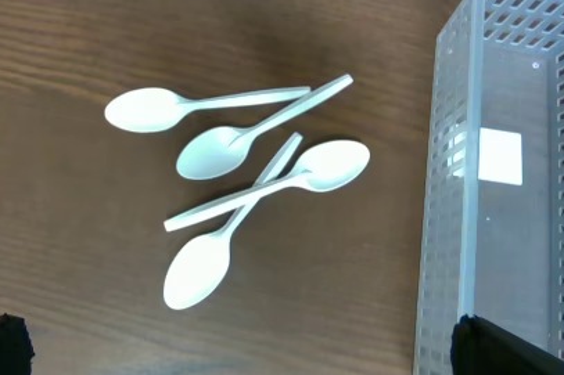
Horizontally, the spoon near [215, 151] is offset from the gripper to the left.
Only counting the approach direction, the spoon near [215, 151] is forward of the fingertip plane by 25.8 cm.
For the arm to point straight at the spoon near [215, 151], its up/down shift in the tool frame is 6.2 cm down.
